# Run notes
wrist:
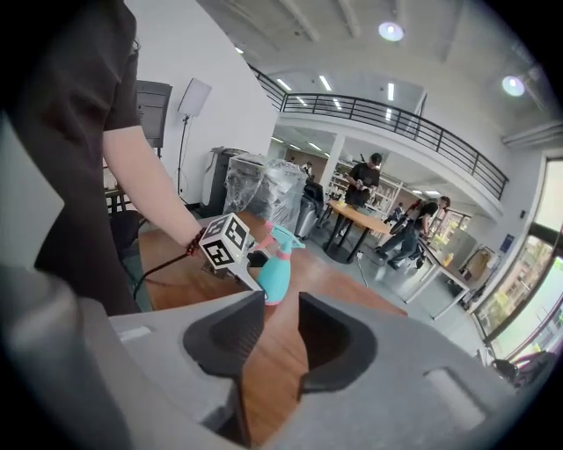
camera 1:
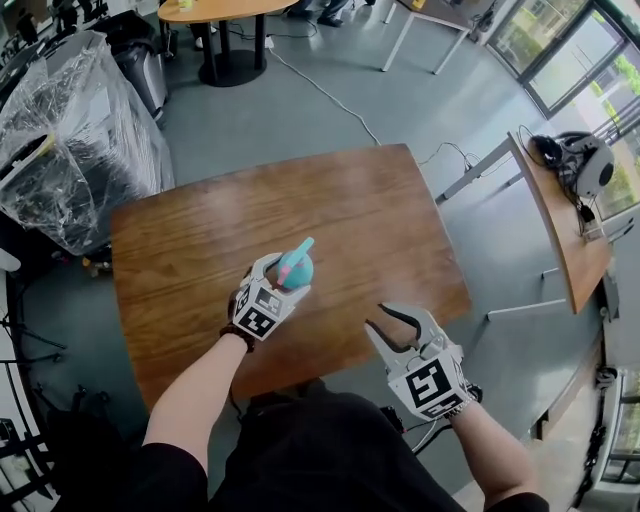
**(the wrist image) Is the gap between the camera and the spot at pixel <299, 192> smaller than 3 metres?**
yes

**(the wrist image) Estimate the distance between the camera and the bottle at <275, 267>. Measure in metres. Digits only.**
0.29

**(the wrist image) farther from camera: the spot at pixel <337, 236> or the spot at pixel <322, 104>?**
spot at pixel <322, 104>

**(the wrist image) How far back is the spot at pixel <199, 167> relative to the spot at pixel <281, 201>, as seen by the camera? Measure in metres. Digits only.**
0.54

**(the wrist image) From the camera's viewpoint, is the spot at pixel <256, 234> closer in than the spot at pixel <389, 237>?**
yes

